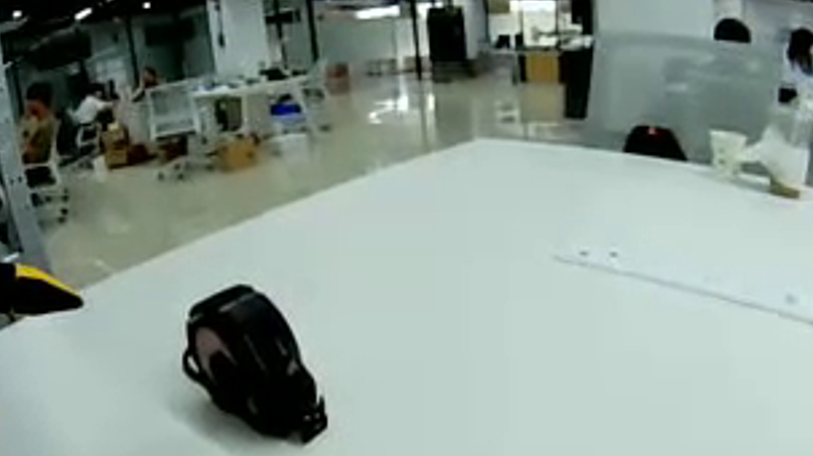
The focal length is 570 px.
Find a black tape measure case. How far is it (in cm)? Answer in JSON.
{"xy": [245, 355], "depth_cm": 35.0}
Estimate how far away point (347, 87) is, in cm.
512.2
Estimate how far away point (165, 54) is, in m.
5.21
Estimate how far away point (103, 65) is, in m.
5.09
